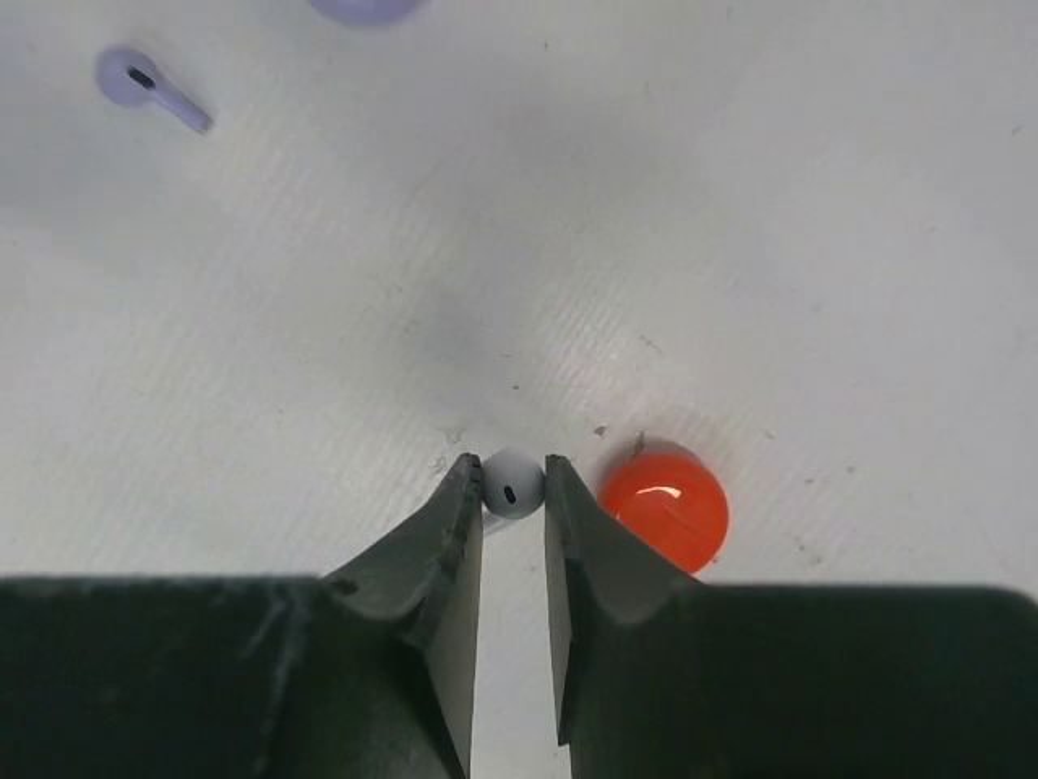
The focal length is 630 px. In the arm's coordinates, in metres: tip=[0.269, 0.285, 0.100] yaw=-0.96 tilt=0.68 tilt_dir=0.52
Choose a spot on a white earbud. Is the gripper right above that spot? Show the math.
White earbud: pixel (132, 81)
Going straight down, the gripper lands at: (515, 468)
Offset right in the picture ~ -0.110 m
Offset up in the picture ~ 0.100 m
Picture right, in the arm's axes = (cos(yaw), sin(yaw)) = (cos(-0.96), sin(-0.96)) = (0.574, -0.819)
Picture up, in the arm's axes = (-sin(yaw), cos(yaw)) = (0.819, 0.574)
Move = offset right * picture right + offset up * picture up = -0.110 * (0.574, -0.819) + 0.100 * (0.819, 0.574) = (0.019, 0.147) m
Target = tip + move = (0.269, 0.285) + (0.019, 0.147) = (0.288, 0.432) m
Distance to move = sqrt(0.019**2 + 0.147**2) = 0.148 m
Lined up (within 0.02 m)? 0.148 >= 0.02, so no
